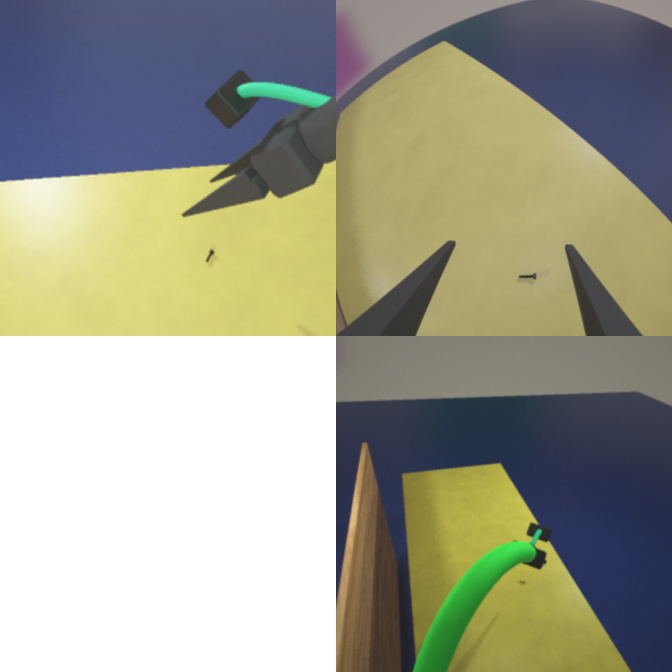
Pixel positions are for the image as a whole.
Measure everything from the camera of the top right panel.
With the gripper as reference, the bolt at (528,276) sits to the right.
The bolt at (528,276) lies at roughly 0.19 meters from the camera.
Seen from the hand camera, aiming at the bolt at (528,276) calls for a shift down.
